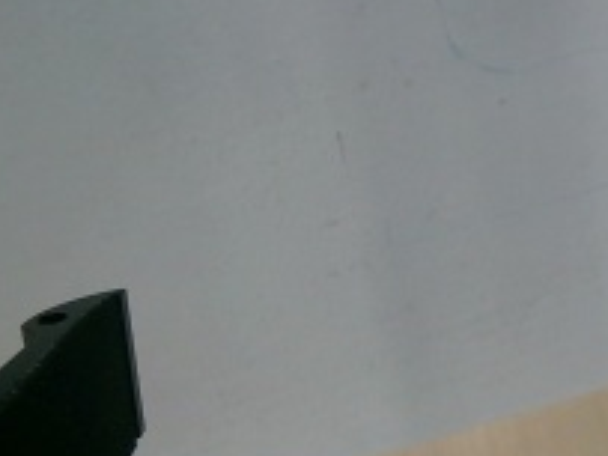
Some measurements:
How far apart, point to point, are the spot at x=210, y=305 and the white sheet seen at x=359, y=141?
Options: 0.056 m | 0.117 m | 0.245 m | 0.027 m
0.117 m
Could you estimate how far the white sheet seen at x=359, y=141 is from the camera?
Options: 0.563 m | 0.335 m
0.335 m
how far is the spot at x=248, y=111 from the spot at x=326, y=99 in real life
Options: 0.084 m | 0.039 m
0.039 m
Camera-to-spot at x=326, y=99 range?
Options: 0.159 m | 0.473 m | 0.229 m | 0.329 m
0.329 m
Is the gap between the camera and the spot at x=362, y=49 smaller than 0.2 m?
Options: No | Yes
No
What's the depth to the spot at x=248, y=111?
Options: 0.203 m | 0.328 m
0.328 m
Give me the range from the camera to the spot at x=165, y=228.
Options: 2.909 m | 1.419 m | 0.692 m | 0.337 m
0.337 m
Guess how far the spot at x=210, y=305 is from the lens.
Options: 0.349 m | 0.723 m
0.349 m
